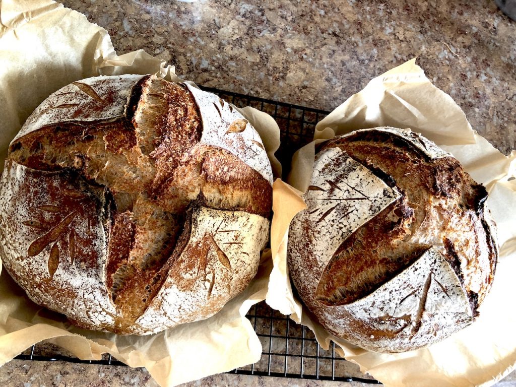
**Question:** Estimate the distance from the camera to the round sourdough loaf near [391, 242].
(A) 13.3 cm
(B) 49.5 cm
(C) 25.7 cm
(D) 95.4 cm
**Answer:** B

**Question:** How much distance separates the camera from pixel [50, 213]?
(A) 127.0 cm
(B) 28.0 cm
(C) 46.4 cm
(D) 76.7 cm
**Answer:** C

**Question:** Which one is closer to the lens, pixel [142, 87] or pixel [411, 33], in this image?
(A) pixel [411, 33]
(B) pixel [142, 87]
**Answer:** B

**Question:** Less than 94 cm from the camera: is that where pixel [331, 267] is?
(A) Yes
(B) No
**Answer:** A

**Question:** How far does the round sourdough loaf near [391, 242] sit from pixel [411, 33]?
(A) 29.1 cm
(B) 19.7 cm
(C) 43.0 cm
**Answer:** A

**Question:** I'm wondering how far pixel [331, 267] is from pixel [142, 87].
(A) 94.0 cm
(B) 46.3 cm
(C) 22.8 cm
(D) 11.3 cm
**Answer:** C

